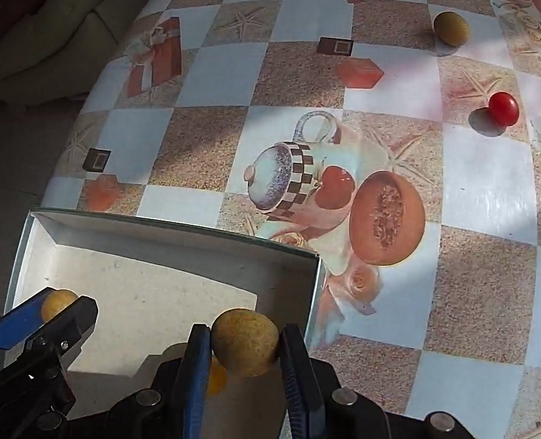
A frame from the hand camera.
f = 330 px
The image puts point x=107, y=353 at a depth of 18 centimeters.
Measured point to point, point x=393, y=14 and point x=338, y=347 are 25 centimeters apart.
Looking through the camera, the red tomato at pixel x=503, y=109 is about 16 centimeters away.
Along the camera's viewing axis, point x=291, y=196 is 19 centimeters out.
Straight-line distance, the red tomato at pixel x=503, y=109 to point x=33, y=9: 118 centimeters.
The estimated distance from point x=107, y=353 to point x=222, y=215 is 12 centimeters.
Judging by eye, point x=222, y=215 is 20 centimeters from the camera.
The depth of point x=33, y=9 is 68 centimeters.
